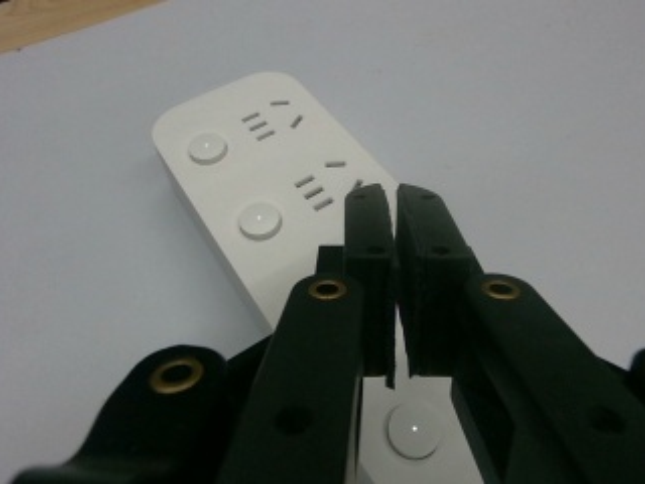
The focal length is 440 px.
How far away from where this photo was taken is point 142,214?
203mm

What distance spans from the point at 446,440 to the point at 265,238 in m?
0.085

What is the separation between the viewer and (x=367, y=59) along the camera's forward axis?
25.6 cm

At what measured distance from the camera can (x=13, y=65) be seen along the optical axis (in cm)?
26.7

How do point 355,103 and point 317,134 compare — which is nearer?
point 317,134

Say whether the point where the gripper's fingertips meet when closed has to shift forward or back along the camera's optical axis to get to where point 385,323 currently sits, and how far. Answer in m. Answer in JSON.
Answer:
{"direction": "back", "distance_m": 0.024}

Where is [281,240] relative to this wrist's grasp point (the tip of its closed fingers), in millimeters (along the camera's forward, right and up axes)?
(45, -28, -4)

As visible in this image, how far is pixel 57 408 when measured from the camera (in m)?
0.159

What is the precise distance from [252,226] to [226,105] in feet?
0.218

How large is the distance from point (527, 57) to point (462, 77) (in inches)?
1.81

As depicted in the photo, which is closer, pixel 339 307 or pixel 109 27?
pixel 339 307

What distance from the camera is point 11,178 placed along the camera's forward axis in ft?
0.719

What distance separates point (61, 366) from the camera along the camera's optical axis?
0.167 meters

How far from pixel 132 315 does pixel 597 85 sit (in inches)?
10.40

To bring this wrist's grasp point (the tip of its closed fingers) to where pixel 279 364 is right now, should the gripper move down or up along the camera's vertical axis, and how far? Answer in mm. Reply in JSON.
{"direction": "down", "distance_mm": 21}

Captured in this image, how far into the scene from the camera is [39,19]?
309mm

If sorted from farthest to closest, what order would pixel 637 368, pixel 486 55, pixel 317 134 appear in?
1. pixel 486 55
2. pixel 317 134
3. pixel 637 368

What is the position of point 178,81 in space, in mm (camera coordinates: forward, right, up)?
(252, -80, 90)

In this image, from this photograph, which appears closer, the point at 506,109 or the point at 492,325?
the point at 492,325

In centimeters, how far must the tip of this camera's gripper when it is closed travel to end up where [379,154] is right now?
11.6

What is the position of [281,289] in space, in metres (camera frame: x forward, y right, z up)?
(0.142, -0.013, -0.015)

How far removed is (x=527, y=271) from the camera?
0.575 feet

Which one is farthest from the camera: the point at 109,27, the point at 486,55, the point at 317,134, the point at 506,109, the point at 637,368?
the point at 109,27

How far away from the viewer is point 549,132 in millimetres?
217

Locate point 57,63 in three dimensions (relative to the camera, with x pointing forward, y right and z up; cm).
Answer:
(26.6, -15.3, 10.4)

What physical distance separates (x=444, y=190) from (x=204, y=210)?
0.352 feet

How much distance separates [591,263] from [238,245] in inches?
5.66
